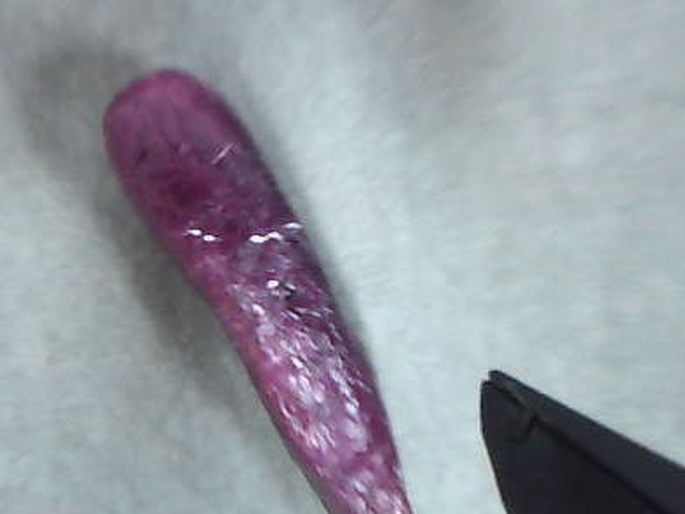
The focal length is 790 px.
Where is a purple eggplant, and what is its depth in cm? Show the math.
Pixel: (190, 166)
Endpoints: (242, 359), (334, 303)
Apparent size = √((334 − 242)² + (359 − 303)²) = 108 px
Actual size ≈ 3.0 cm
Depth = focal length × actual size ÷ apparent size = 790 × 3.0 ÷ 108 = 21.9 cm
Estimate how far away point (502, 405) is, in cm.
12.7
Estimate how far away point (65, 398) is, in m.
0.245
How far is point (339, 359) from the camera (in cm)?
21.9
